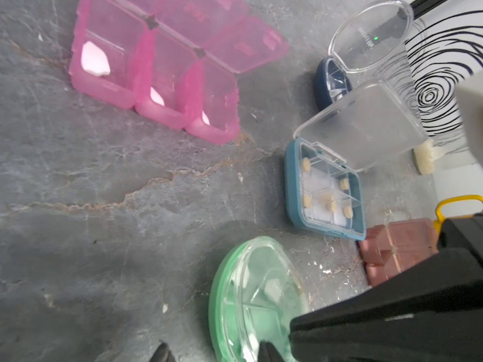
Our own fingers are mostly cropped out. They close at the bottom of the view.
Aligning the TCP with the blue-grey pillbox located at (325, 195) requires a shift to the right.
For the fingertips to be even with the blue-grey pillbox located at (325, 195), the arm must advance 15.1 cm.
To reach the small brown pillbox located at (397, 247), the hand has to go right.
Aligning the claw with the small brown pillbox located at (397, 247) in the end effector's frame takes 19.9 cm right and 7.5 cm down.
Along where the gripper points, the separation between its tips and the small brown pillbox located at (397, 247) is 16.5 cm.
